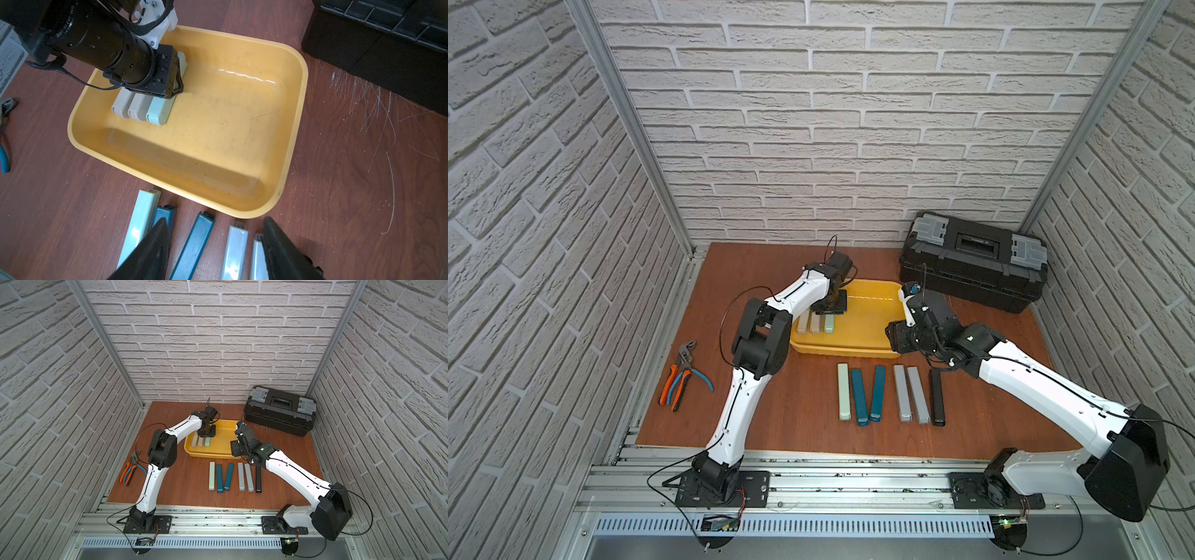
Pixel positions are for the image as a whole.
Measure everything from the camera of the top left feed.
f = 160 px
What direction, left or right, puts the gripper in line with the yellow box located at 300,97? right
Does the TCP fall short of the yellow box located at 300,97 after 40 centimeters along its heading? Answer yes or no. No
